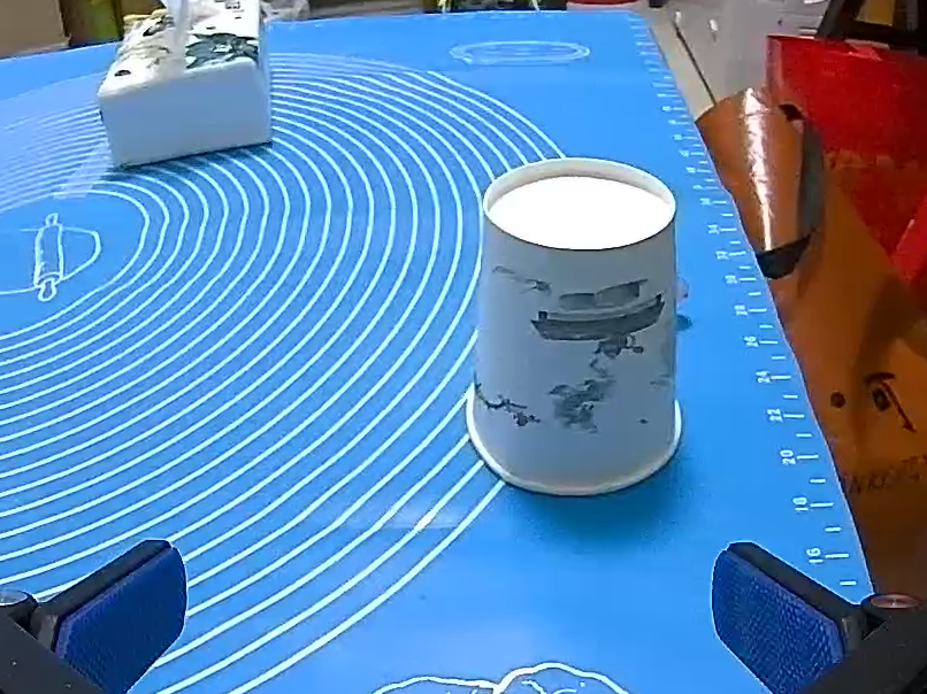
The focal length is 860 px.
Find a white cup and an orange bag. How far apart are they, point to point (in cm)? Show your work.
White cup: at (569, 405), depth ≈ 23.3 cm
Orange bag: at (921, 456), depth ≈ 60.3 cm
Difference in the image plane ≈ 33.7 cm
Depth difference = 60.3 - 23.3 = 37.0 cm
Straight-line distance = √(difference in the image plane² + depth difference²) = √(33.7² + 37.0²) = 50.0 cm
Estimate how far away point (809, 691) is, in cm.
7.1
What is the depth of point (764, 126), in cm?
67.5
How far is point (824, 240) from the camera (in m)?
0.64
